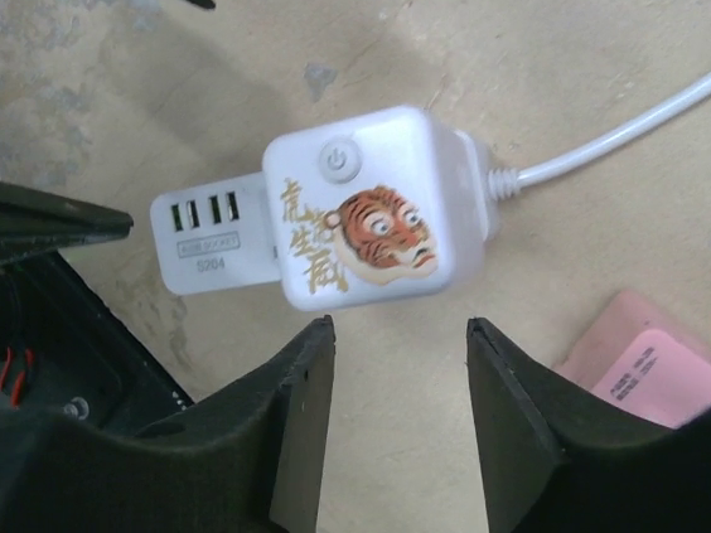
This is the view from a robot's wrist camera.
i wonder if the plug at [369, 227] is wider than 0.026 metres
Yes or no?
yes
